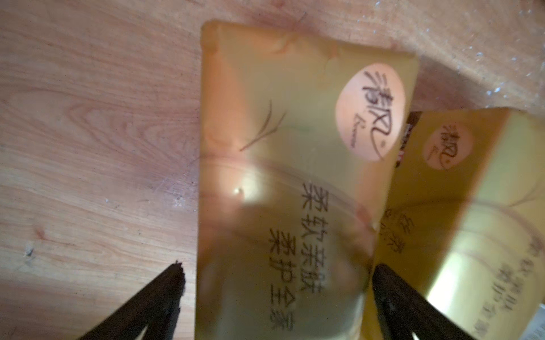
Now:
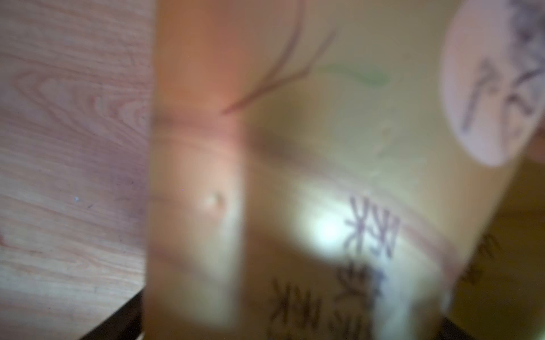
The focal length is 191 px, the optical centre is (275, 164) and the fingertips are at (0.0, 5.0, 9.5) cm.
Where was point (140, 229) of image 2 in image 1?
[155, 224]
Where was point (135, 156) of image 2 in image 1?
[155, 167]
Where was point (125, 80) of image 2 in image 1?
[150, 110]
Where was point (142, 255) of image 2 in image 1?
[156, 246]
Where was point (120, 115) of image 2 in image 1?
[145, 136]
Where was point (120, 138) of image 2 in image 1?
[144, 153]
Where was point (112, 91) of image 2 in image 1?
[140, 119]
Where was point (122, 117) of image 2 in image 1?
[147, 137]
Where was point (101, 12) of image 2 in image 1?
[136, 63]
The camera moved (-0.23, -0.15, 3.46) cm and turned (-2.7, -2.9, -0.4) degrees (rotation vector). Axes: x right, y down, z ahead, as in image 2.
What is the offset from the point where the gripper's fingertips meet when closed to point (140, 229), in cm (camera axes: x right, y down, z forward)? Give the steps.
Match in image 1: (155, 224)
Lens distortion: small
Corrected for the turn = (155, 224) rotated by (2.7, 2.9, 0.4) degrees = (169, 212)
Shift in x = 169 - 140 = 29 px
Pixels from centre = 169 - 275 = -106 px
Depth = (focal length × move right - pixels from centre × move ahead) / shift = (191 × (-0.23) - (-106) × 3.46) / 29 = (-43.93 - (-366.76)) / 29 = 322.83 / 29 = 11.1 cm
Right of the camera ≈ -7.9 cm
Down from the camera ≈ 3.5 cm
From the fingertips = (right, down, depth) - fingertips = (-7.9, 3.5, 11.1) - (0.0, 5.0, 9.5) = (-7.9, -1.5, 1.6) cm
Would the fingertips close on that exact spot? no
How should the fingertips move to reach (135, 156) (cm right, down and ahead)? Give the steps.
Match in image 1: (155, 167)
Lens distortion: small
Corrected for the turn = (155, 167) rotated by (2.7, 2.9, 0.4) degrees = (168, 157)
Shift in x = 168 - 135 = 33 px
Pixels from centre = 168 - 275 = -107 px
Depth = (focal length × move right - pixels from centre × move ahead) / shift = (191 × (-0.23) - (-107) × 3.46) / 33 = (-43.93 - (-370.22)) / 33 = 326.29 / 33 = 9.9 cm
Right of the camera = (x - centre x) × depth / focal length = (135 - 275) × 9.9 / 191 = -7.3 cm
Down from the camera = (y - centre y) × depth / focal length = (156 - 164) × 9.9 / 191 = -0.4 cm
From the fingertips = (right, down, depth) - fingertips = (-7.3, -0.4, 9.9) - (0.0, 5.0, 9.5) = (-7.3, -5.4, 0.4) cm
Would the fingertips close on that exact spot? no
